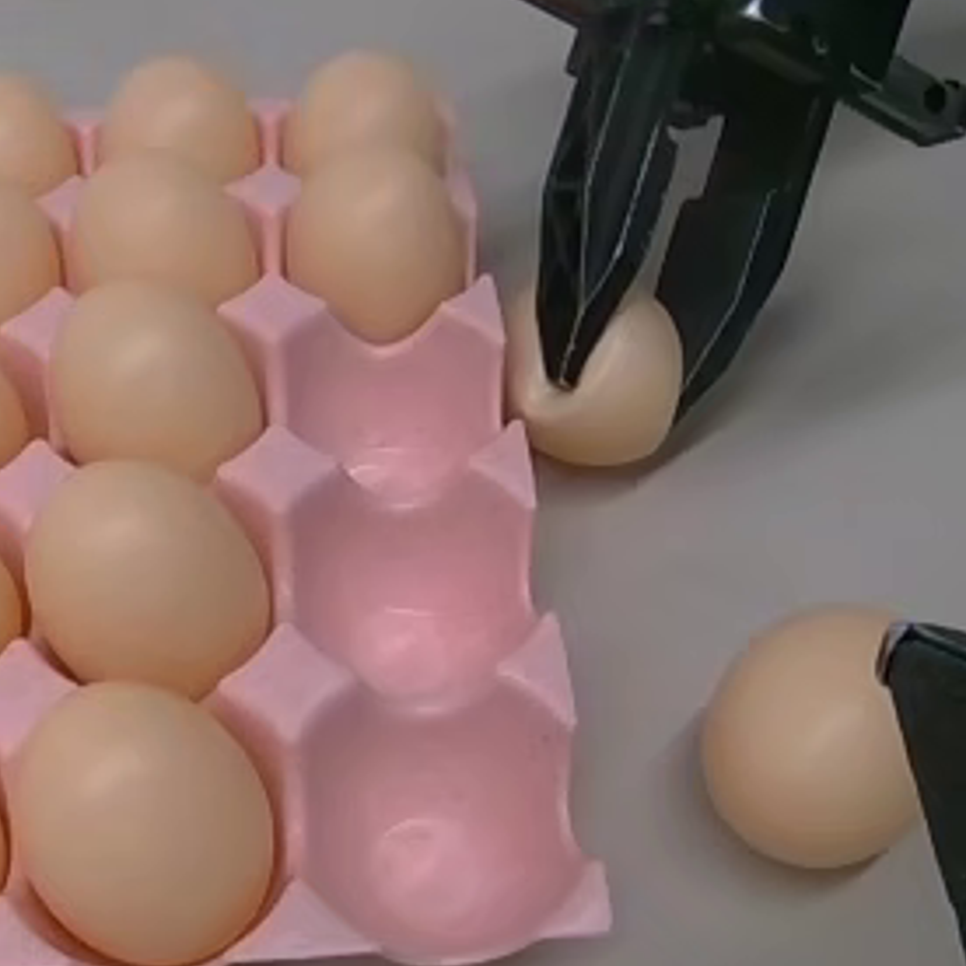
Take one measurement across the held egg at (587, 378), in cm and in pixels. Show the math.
Actual size ≈ 3.3 cm
Edge pixels: (509, 378), (680, 378)
Size in the image = 680 - 509 = 171 px
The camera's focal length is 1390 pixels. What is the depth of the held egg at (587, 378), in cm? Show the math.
Distance from the camera = focal length × actual size / size in the image = 1390 × 3.3 / 171 = 26.8 cm
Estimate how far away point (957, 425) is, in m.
0.291
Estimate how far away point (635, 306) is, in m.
0.272
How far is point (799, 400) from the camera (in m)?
0.299
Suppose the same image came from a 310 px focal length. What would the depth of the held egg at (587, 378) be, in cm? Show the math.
Distance from the camera = focal length × actual size / size in the image = 310 × 3.3 / 171 = 6.0 cm
